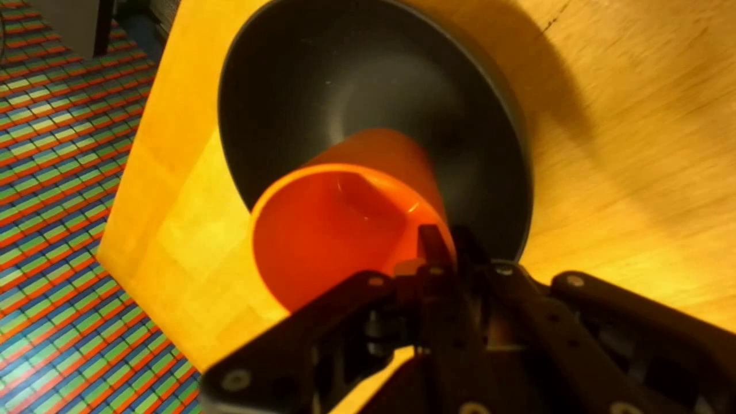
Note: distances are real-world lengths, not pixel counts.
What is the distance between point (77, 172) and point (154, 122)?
0.792m

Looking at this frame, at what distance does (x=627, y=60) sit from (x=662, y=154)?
0.046 meters

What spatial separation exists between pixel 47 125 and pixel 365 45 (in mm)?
1110

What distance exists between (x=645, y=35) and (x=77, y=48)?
469mm

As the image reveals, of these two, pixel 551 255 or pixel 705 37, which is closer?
pixel 705 37

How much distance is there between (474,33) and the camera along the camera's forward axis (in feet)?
0.680

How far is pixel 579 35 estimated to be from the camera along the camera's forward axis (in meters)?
0.185

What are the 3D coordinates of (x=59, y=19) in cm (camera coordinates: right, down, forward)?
(-29.3, -17.9, 39.8)

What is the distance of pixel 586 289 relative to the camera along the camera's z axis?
0.380 ft

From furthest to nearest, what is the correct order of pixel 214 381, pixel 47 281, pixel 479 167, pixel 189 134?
pixel 47 281 > pixel 189 134 > pixel 479 167 > pixel 214 381

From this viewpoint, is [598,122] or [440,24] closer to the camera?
[440,24]

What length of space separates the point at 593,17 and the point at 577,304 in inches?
5.18

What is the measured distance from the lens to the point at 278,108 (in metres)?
0.249

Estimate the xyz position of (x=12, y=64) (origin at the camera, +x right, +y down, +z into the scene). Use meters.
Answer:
(-0.873, -0.354, 1.032)

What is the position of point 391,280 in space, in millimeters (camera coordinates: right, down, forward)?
(6, 21, 122)

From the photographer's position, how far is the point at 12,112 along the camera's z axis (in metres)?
0.986

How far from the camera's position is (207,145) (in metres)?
0.363

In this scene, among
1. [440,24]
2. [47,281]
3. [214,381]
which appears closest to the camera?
[214,381]

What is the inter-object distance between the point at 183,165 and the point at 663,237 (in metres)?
0.377

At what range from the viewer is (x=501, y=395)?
74 mm

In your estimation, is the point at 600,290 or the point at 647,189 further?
the point at 647,189

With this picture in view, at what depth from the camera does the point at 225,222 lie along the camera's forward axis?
16.10 inches

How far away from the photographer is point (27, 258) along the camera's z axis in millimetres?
881
